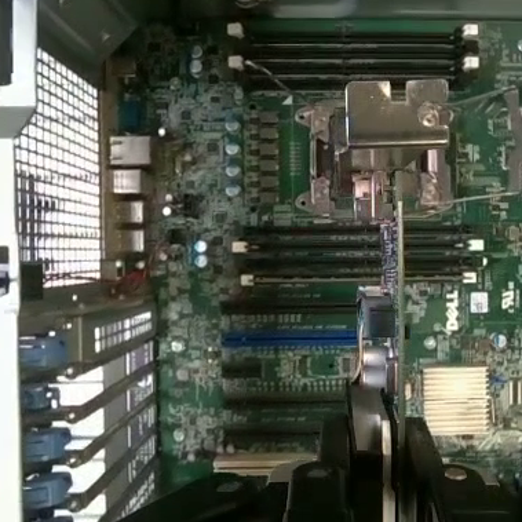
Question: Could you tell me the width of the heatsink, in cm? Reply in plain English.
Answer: About 4.2 cm, judging by the image.

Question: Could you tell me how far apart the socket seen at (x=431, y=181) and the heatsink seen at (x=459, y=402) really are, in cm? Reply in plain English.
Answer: It comes to 14.4 cm.

